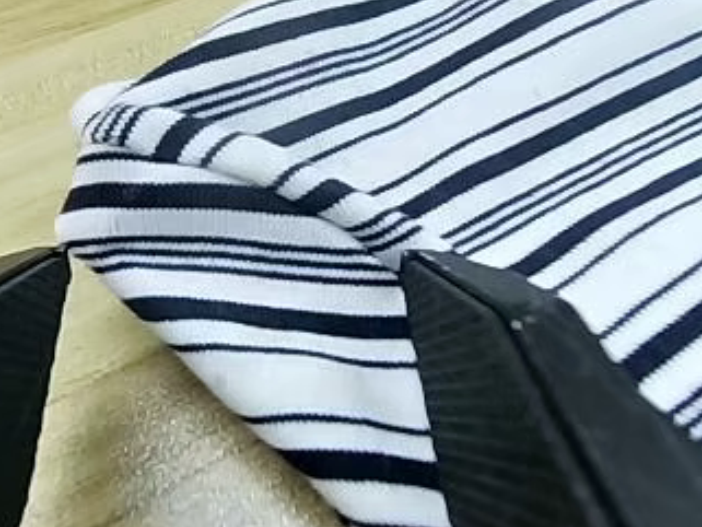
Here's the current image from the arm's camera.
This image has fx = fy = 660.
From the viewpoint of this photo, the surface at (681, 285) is 114 millimeters away.
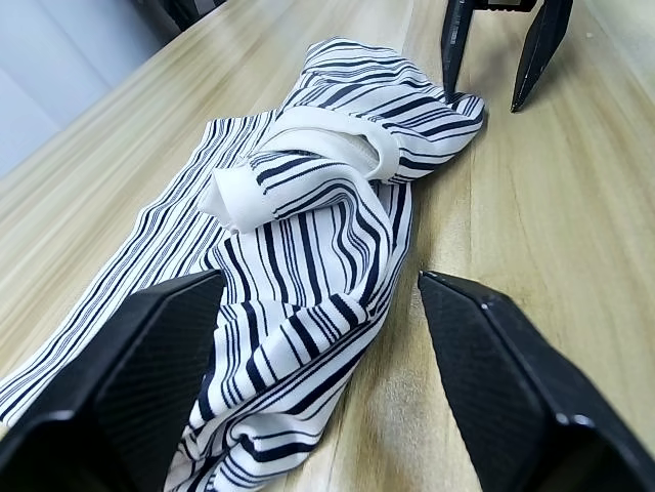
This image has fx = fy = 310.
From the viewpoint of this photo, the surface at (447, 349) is 80 millimeters away.
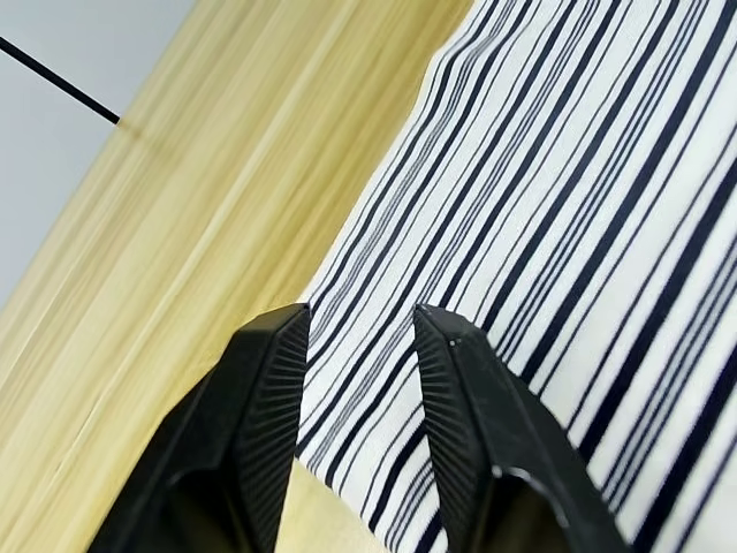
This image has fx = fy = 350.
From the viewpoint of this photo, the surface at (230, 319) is 214 millimeters away.
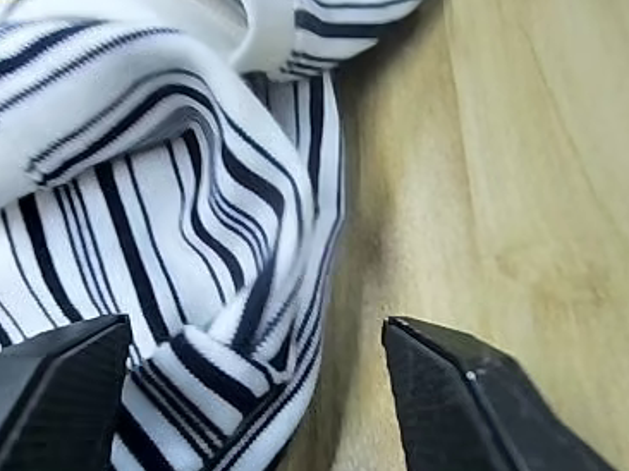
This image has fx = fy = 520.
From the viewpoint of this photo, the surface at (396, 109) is 151 millimeters away.
